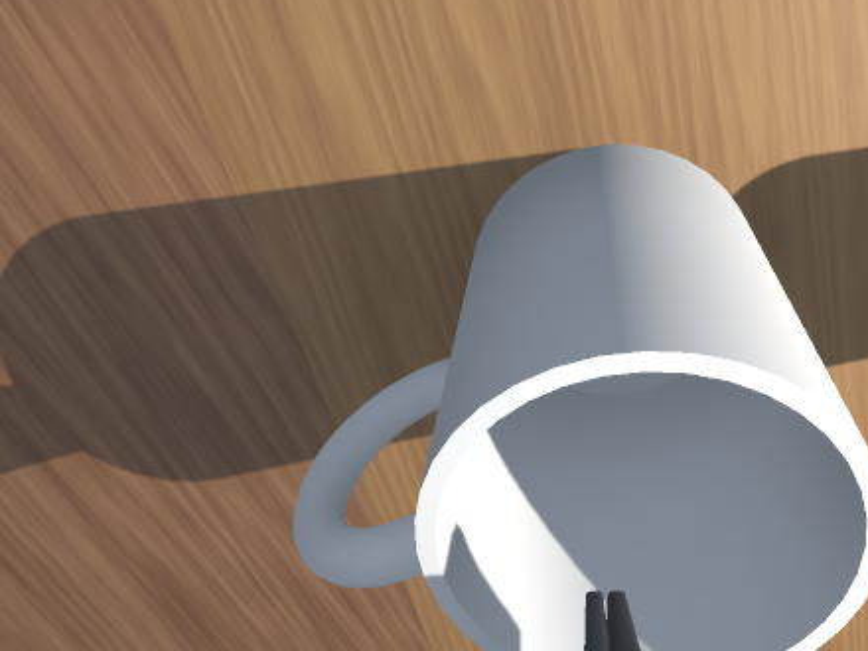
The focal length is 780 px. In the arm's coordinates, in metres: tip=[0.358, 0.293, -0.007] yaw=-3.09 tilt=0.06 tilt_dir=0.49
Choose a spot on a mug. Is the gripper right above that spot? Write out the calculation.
Mug: at (618, 454)
Where the gripper would land: (586, 328)
Gap right in the picture ≈ 0.007 m
Gap up in the picture ≈ -0.018 m
Picture right, in the arm's axes = (cos(yaw), sin(yaw)) = (cos(-3.09), sin(-3.09)) = (-0.999, -0.052)
Picture up, in the arm's axes = (-sin(yaw), cos(yaw)) = (0.052, -0.999)
Move = gap right × picture right + gap up × picture up = 0.007 × (-0.999, -0.052) + (-0.018) × (0.052, -0.999) = (-0.008, 0.018) m
Target = tip + move = (0.358, 0.293) + (-0.008, 0.018) = (0.350, 0.311) m
Distance to move = √((-0.008)² + 0.018²) = 0.01970 m
Lined up (within 0.02 m)? 0.01970 < 0.02, so yes
